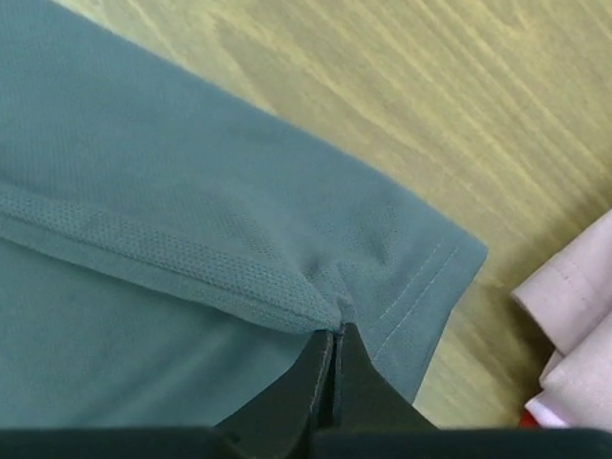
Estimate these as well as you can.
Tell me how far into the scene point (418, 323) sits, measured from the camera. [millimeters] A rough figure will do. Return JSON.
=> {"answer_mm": 204}
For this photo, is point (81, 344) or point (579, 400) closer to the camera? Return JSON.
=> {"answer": "point (579, 400)"}
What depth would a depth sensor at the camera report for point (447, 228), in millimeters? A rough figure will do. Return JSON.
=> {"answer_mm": 214}
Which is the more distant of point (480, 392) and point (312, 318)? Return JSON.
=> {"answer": "point (480, 392)"}
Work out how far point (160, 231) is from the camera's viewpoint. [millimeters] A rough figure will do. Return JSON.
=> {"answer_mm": 191}
